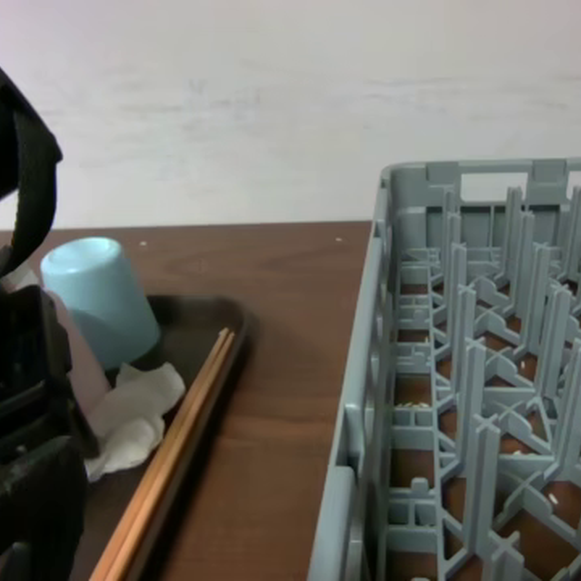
**Using clock directions with 12 straight ahead, is the light-blue cup at (89, 275) nearer 9 o'clock or 3 o'clock for someone behind the camera facing the same way?**
9 o'clock

**Which way should the light-blue cup at (89, 275) slide to reach the farther side edge of the photo, right or left?**
right

